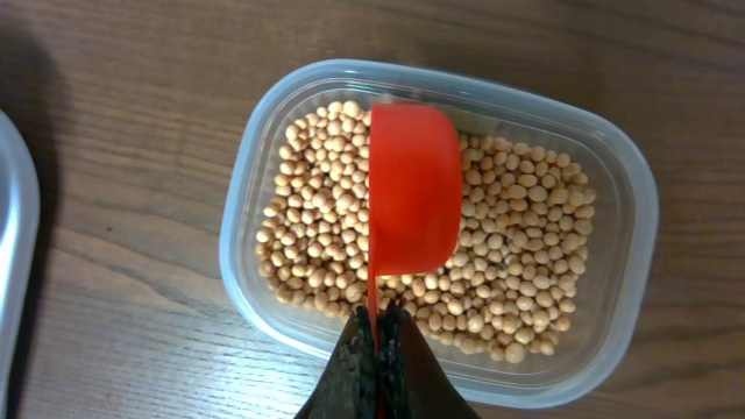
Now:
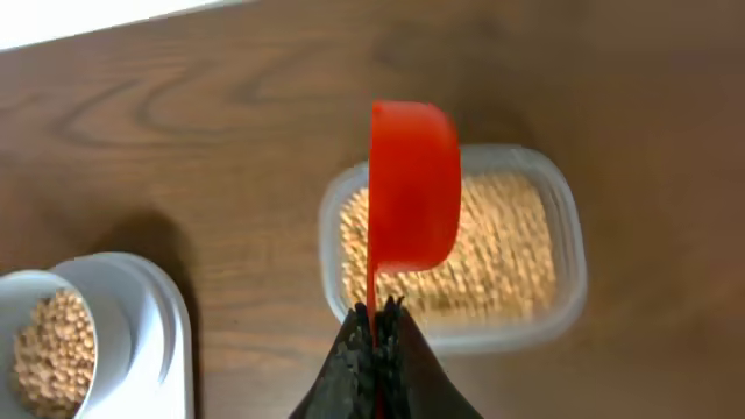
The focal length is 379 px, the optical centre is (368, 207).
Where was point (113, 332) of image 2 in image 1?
out of view
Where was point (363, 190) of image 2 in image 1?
[334, 108]
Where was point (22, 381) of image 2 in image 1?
out of view
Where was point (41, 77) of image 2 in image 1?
out of view
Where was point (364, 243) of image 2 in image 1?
[314, 189]
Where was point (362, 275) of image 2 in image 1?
[290, 234]
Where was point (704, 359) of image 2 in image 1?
out of view
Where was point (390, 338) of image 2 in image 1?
on the gripper
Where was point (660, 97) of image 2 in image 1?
out of view
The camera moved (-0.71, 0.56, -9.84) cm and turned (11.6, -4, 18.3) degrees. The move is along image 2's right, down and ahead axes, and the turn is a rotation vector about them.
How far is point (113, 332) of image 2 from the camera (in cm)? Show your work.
Same point in image 1: out of view, so can't triangulate
Depth ≈ 26.6 cm
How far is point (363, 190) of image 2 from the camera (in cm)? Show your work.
Same point in image 1: (334, 108)
Lens distortion: small
Without the rotation = (334, 108) rotated by (-11.6, 4, -18.3) degrees = (344, 197)
Disparity in x = 344 − 363 = -19 px
Pixels from centre = 344 − 368 = -24 px
Depth = (focal length × move right − pixels from centre × move ahead) ÷ disparity = (379 × (-0.71) − (-24) × (-9.84)) ÷ (-19) = (-269.09 − 236.16) ÷ (-19) = -505.25 ÷ (-19) = 26.6 cm
